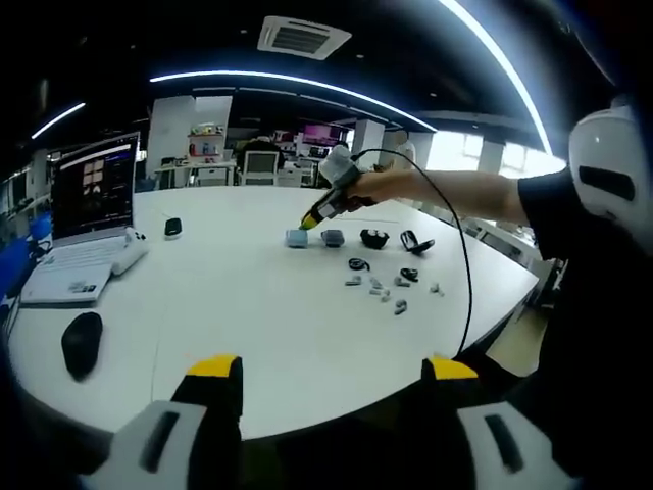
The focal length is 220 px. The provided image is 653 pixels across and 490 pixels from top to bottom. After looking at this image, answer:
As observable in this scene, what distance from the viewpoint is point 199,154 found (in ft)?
9.548

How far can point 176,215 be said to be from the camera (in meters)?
0.531

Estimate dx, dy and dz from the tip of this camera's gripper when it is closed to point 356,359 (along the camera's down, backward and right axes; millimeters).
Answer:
(66, -101, 31)

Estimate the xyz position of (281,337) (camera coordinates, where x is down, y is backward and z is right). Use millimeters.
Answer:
(94, -237, -59)

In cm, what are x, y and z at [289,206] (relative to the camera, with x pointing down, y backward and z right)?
(-18.7, -77.1, -15.6)

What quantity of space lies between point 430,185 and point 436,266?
226 millimetres

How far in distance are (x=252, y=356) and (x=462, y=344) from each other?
0.283 meters

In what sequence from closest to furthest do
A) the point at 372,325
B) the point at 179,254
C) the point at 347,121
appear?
the point at 372,325 → the point at 179,254 → the point at 347,121

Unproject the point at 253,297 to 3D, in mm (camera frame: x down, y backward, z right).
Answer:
(58, -292, -112)

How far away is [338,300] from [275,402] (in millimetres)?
186

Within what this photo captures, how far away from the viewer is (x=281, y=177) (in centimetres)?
294.8

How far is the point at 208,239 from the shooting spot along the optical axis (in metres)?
0.431

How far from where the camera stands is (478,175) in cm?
32.3

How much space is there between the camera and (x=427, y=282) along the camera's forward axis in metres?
0.420

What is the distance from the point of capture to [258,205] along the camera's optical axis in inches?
28.72

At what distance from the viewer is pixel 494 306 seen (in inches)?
14.39

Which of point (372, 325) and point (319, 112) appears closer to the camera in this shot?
point (372, 325)

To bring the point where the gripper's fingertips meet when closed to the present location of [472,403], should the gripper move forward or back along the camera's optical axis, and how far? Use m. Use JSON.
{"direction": "back", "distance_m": 0.069}

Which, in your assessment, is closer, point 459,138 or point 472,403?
point 472,403

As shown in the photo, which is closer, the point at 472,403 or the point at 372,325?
the point at 472,403

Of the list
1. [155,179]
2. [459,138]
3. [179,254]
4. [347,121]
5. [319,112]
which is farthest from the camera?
[347,121]

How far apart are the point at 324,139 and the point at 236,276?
3.294 m

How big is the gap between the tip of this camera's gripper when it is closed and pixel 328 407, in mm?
99

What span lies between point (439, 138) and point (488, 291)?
590.1 cm

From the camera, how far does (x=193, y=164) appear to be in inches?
96.12

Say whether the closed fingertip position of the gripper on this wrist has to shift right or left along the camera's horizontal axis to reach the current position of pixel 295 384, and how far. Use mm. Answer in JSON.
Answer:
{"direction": "left", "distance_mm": 33}

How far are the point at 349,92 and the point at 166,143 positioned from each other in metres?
4.085
